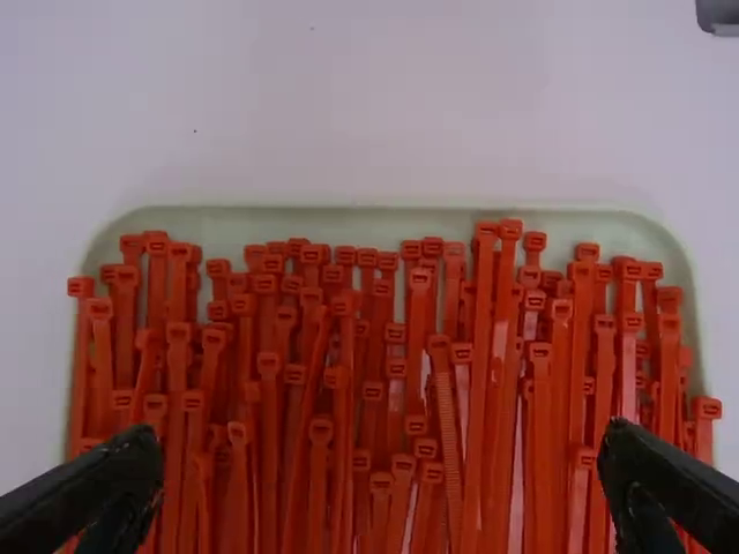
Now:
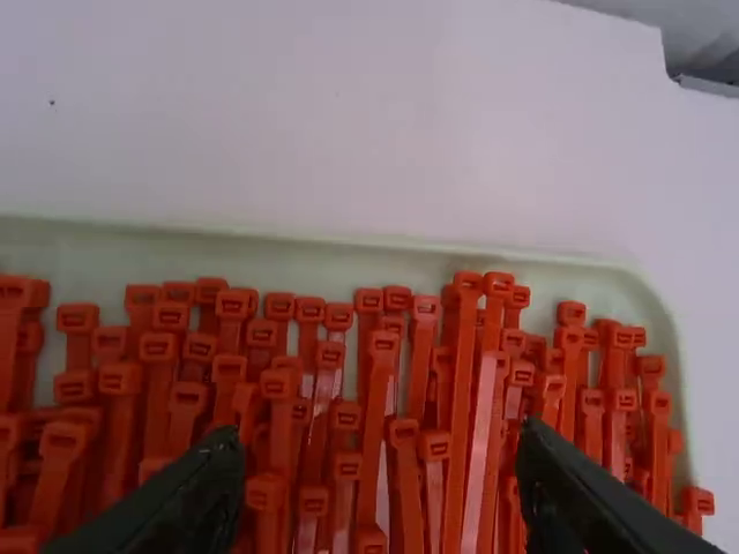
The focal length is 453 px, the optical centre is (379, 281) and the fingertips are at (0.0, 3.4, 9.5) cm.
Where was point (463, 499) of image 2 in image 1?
[486, 392]
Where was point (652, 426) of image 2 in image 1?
[660, 342]
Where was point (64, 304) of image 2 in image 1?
[209, 259]
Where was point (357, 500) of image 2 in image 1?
[404, 392]
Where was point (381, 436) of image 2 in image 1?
[422, 347]
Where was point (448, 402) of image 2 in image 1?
[472, 321]
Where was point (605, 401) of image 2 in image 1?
[617, 323]
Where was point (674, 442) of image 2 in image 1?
[683, 357]
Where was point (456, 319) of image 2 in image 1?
[477, 258]
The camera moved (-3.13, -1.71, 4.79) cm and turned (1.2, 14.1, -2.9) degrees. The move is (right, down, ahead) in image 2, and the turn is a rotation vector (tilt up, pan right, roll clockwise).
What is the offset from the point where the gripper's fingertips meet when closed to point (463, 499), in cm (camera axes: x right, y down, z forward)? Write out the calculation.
Match in image 1: (486, 392)
Lens distortion: small
Corrected for the turn = (486, 392) rotated by (-1.2, -14.1, 2.9) degrees = (367, 402)
Disparity in y = 402 - 499 = -97 px
Pixels from centre = 402 - 281 = 121 px
Depth = (focal length × move down - pixels from centre × move ahead) / disparity = (453 × (-1.71) - 121 × 4.79) / (-97) = (-774.63 - 579.59) / (-97) = -1354.22 / (-97) = 14.0 cm
Right of the camera = (x - centre x) × depth / focal length = (463 - 379) × 14.0 / 453 = 2.6 cm
Down from the camera = (y - centre y) × depth / focal length = (499 - 281) × 14.0 / 453 = 6.7 cm
From the fingertips = (right, down, depth) - fingertips = (2.6, 6.7, 14.0) - (0.0, 3.4, 9.5) = (2.6, 3.3, 4.5) cm
Between the fingers? no
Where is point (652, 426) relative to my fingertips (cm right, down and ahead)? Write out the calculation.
Match in image 1: (660, 342)
Lens distortion: small
Corrected for the turn = (660, 342) rotated by (-1.2, -14.1, 2.9) degrees = (521, 355)
Disparity in x = 521 - 652 = -131 px
Pixels from centre = 521 - 379 = 142 px
Depth = (focal length × move right - pixels from centre × move ahead) / disparity = (453 × (-3.13) - 142 × 4.79) / (-131) = (-1417.89 - 680.18) / (-131) = -2098.07 / (-131) = 16.0 cm
Right of the camera ≈ 9.8 cm
Down from the camera ≈ 5.2 cm
From the fingertips = (right, down, depth) - fingertips = (9.8, 5.2, 16.0) - (0.0, 3.4, 9.5) = (9.8, 1.8, 6.5) cm
Between the fingers? no
